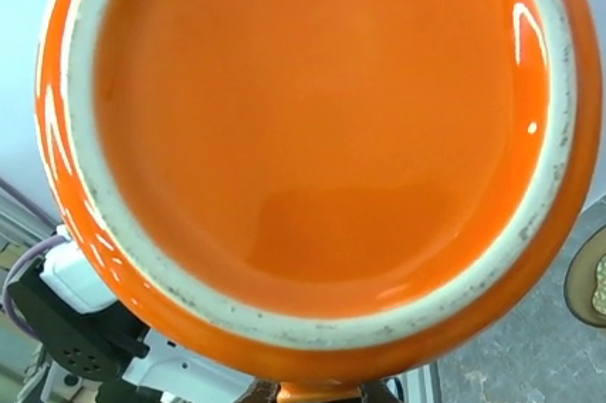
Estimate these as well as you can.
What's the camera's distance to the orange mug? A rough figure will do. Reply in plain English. I'd estimate 8 centimeters.
